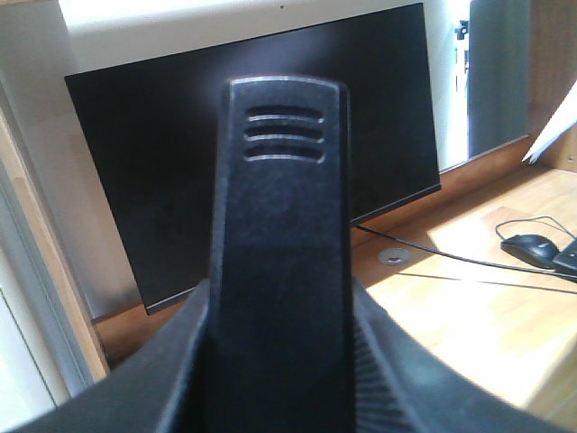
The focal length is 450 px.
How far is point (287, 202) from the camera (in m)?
0.100
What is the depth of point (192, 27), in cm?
75.0
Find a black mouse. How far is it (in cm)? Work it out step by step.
Location: (535, 250)
Edges: (504, 239), (554, 256)
Span in pixels = √((554 − 504)² + (256 − 239)²) = 53 px
Real span ≈ 9.7 cm
Distance from the camera = focal length × real span ÷ span in pixels = 450 × 9.7 ÷ 53 = 82.4 cm
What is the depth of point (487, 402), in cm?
6.5
